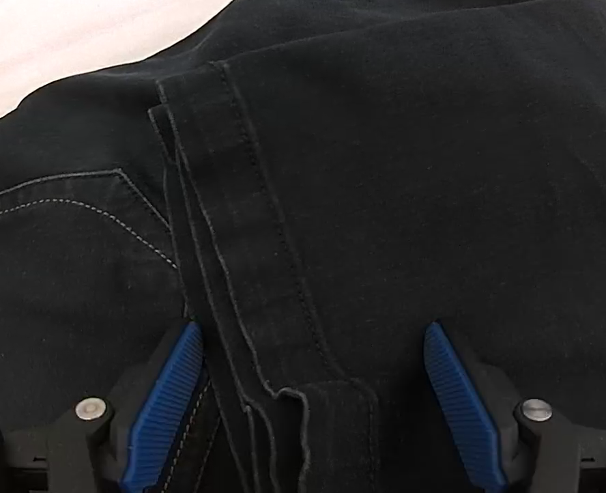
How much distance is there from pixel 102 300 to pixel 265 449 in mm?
71

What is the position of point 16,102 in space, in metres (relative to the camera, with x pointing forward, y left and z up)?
(0.179, 0.155, 0.074)

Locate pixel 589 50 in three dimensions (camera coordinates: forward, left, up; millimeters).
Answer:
(140, -128, 84)

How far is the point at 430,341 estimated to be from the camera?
10.4 cm

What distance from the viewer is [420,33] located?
0.439ft

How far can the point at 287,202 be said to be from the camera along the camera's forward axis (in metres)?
0.12

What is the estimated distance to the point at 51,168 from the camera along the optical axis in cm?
14.2

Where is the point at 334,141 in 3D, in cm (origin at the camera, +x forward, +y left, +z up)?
(12.7, -1.0, 3.2)

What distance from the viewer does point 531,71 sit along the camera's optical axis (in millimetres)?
131

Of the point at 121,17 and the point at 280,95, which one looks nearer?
the point at 280,95

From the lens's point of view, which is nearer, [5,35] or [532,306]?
[532,306]

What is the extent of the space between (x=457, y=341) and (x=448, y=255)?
29mm

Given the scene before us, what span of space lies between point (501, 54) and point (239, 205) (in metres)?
0.11

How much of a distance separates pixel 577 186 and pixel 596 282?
0.03 meters

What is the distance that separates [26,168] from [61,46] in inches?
4.02

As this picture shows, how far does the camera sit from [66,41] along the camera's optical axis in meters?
0.20

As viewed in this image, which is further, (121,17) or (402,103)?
(121,17)

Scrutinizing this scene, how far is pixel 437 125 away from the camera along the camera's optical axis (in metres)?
0.13

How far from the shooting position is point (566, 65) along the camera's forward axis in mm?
135

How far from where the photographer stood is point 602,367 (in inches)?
4.18
